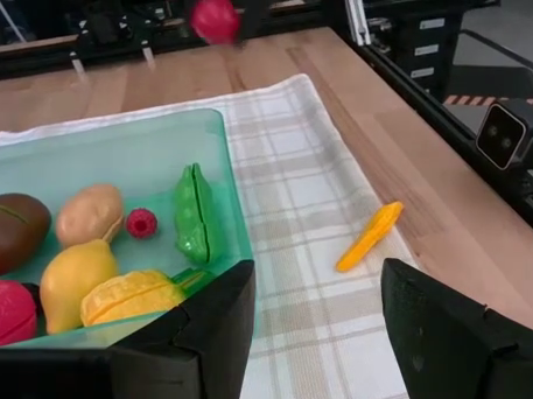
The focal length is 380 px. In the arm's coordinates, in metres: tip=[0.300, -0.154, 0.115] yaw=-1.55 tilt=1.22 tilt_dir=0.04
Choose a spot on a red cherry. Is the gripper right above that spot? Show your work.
Red cherry: at (211, 27)
Going straight down, the gripper lands: below the picture
Gap right in the picture ≈ -0.049 m
Gap up in the picture ≈ 0.159 m
Picture right, in the arm's axes = (cos(yaw), sin(yaw)) = (cos(-1.55), sin(-1.55)) = (0.021, -1.000)
Picture up, in the arm's axes = (-sin(yaw), cos(yaw)) = (1.000, 0.021)
Move = gap right × picture right + gap up × picture up = -0.049 × (0.021, -1.000) + 0.159 × (1.000, 0.021) = (0.158, 0.052) m
Target = tip + move = (0.300, -0.154) + (0.158, 0.052) = (0.458, -0.102) m
Distance to move = √(0.158² + 0.052²) = 0.166 m
Lined up (within 0.02 m)? 0.166 ≥ 0.02, so no
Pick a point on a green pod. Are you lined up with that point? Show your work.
Green pod: at (201, 240)
Going straight down, the gripper lands: below the picture
Gap right in the picture ≈ -0.069 m
Gap up in the picture ≈ 0.107 m
Picture right, in the arm's axes = (cos(yaw), sin(yaw)) = (cos(-1.55), sin(-1.55)) = (0.021, -1.000)
Picture up, in the arm's axes = (-sin(yaw), cos(yaw)) = (1.000, 0.021)
Move = gap right × picture right + gap up × picture up = -0.069 × (0.021, -1.000) + 0.107 × (1.000, 0.021) = (0.106, 0.071) m
Target = tip + move = (0.300, -0.154) + (0.106, 0.071) = (0.406, -0.083) m
Distance to move = √(0.106² + 0.071²) = 0.128 m
Lined up (within 0.02 m)? 0.128 ≥ 0.02, so no
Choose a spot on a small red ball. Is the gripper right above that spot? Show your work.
Small red ball: at (141, 219)
Going straight down, the gripper lands: below the picture
Gap right in the picture ≈ -0.122 m
Gap up in the picture ≈ 0.143 m
Picture right, in the arm's axes = (cos(yaw), sin(yaw)) = (cos(-1.55), sin(-1.55)) = (0.021, -1.000)
Picture up, in the arm's axes = (-sin(yaw), cos(yaw)) = (1.000, 0.021)
Move = gap right × picture right + gap up × picture up = -0.122 × (0.021, -1.000) + 0.143 × (1.000, 0.021) = (0.140, 0.125) m
Target = tip + move = (0.300, -0.154) + (0.140, 0.125) = (0.440, -0.029) m
Distance to move = √(0.140² + 0.125²) = 0.188 m
Lined up (within 0.02 m)? 0.188 ≥ 0.02, so no
